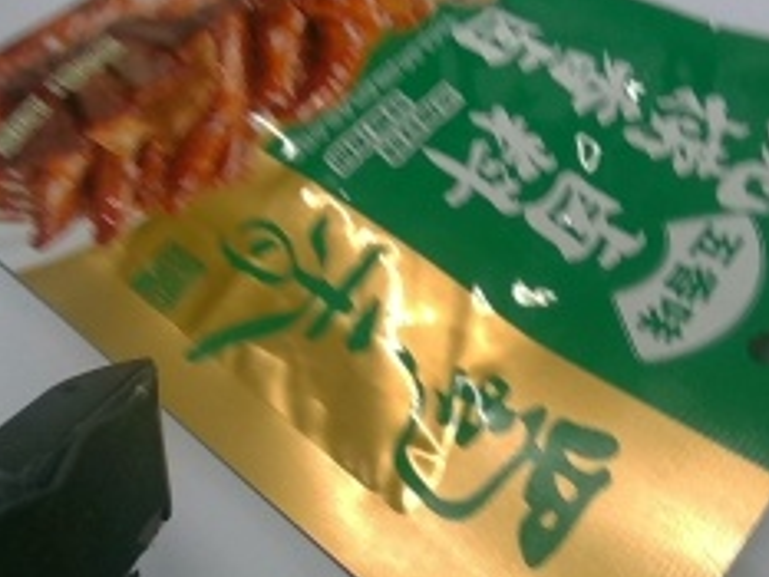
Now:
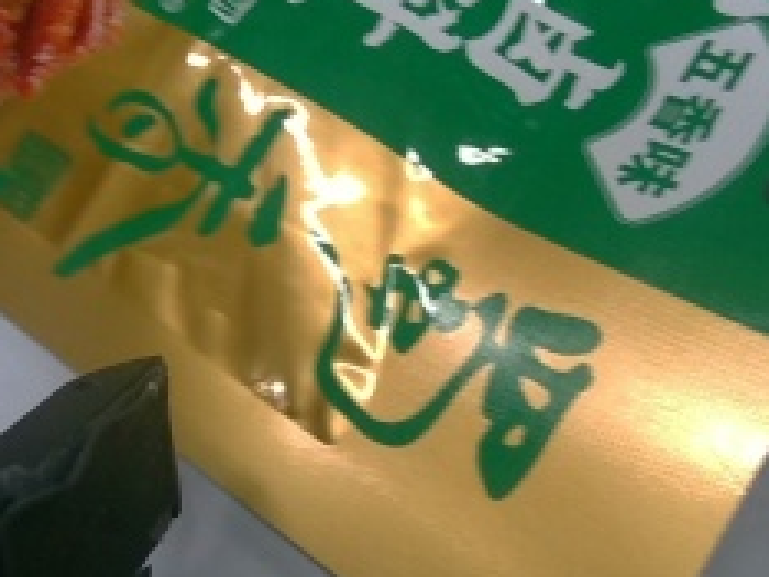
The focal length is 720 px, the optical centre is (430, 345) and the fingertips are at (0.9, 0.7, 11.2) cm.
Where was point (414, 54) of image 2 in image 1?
[484, 212]
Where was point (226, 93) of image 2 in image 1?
[334, 229]
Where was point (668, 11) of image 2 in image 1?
[681, 199]
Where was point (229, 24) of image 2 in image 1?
[339, 174]
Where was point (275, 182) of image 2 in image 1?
[369, 303]
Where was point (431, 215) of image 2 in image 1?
[490, 340]
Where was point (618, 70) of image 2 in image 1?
[641, 241]
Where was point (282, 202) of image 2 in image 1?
[374, 319]
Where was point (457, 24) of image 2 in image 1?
[518, 192]
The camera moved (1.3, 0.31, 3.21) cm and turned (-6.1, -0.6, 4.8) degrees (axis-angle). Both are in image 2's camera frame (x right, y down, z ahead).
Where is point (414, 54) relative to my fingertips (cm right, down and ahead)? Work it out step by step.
In image 1: (484, 212)
Lens distortion: small
Corrected for the turn = (484, 212) rotated by (6.1, 0.6, -4.8) degrees = (478, 126)
Shift in y = 126 - 54 = 72 px
Pixels from centre = 126 - 345 = -219 px
Depth = (focal length × move down - pixels from centre × move ahead) / shift = (720 × 0.31 - (-219) × 3.21) / 72 = (223.2 - (-702.99)) / 72 = 926.19 / 72 = 12.9 cm
Right of the camera = (x - centre x) × depth / focal length = (414 - 430) × 12.9 / 720 = -0.3 cm
Down from the camera = (y - centre y) × depth / focal length = (54 - 345) × 12.9 / 720 = -5.2 cm
From the fingertips = (right, down, depth) - fingertips = (-0.3, -5.2, 12.9) - (0.9, 0.7, 11.2) = (-1.2, -5.9, 1.7) cm
If I closed now, would that point be between the fingertips? no
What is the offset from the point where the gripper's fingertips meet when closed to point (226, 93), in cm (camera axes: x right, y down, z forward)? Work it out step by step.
In image 1: (334, 229)
Lens distortion: small
Corrected for the turn = (334, 229) rotated by (6.1, 0.6, -4.8) degrees = (327, 157)
Shift in x = 327 - 226 = 101 px
Pixels from centre = 327 - 430 = -103 px
Depth = (focal length × move right - pixels from centre × move ahead) / shift = (720 × 1.3 - (-103) × 3.21) / 101 = (936 - (-330.63)) / 101 = 1266.63 / 101 = 12.5 cm
Right of the camera = (x - centre x) × depth / focal length = (226 - 430) × 12.5 / 720 = -3.5 cm
Down from the camera = (y - centre y) × depth / focal length = (93 - 345) × 12.5 / 720 = -4.4 cm
From the fingertips = (right, down, depth) - fingertips = (-3.5, -4.4, 12.5) - (0.9, 0.7, 11.2) = (-4.4, -5.1, 1.3) cm
If I closed now, would that point be between the fingertips? no
